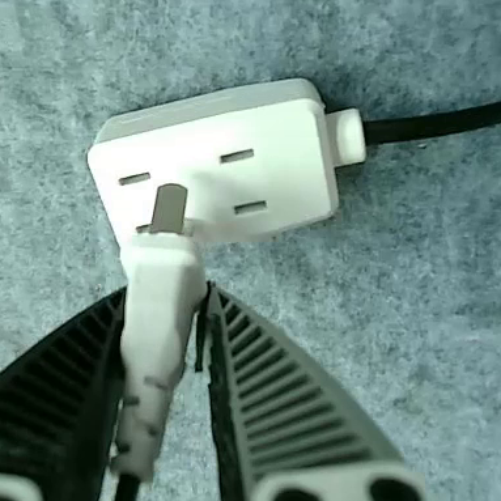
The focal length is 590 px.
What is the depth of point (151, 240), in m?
0.109
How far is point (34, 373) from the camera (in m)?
0.098
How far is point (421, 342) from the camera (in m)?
0.162
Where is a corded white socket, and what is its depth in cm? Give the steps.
Location: (257, 149)
Edges: (100, 197), (363, 136)
Span in the image = sqrt((363 - 100)^2 + (197 - 136)^2) = 270 px
True span: about 5.8 cm
Depth = focal length * true span / span in the image = 590 * 5.8 / 270 = 12.7 cm
